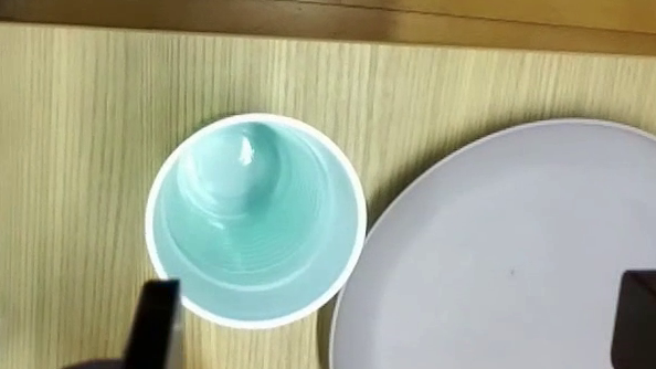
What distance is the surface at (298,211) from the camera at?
Around 414 millimetres.
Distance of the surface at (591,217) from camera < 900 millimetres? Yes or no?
Yes.
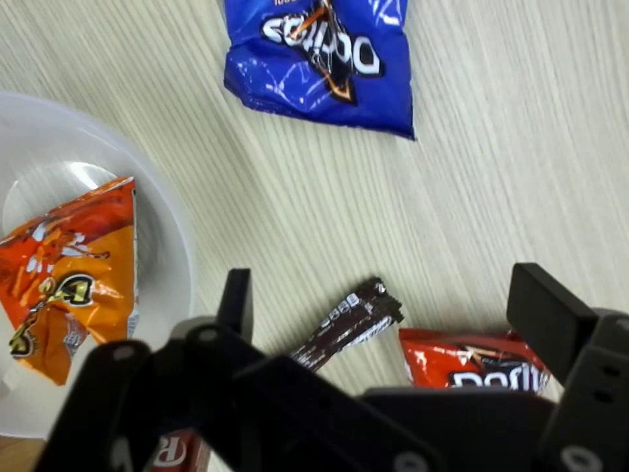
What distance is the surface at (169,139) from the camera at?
Around 321 millimetres.
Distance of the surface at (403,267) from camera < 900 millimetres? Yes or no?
Yes.
